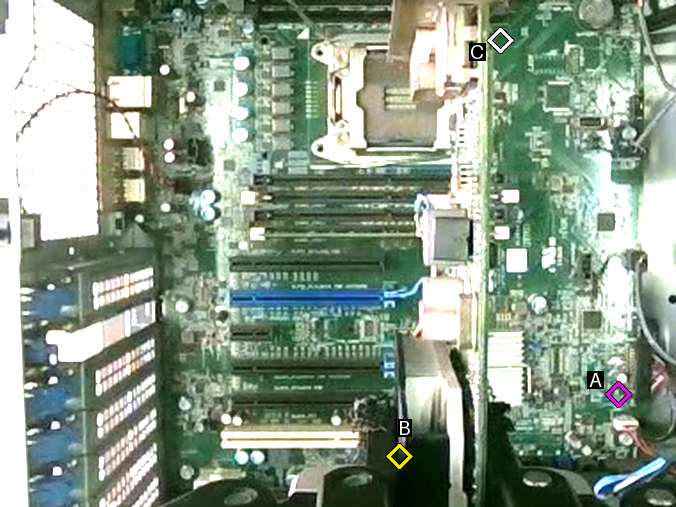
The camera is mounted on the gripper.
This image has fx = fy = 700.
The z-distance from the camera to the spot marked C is 16 in.
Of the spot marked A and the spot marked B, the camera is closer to the spot marked B.
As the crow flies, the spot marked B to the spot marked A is 13 in.
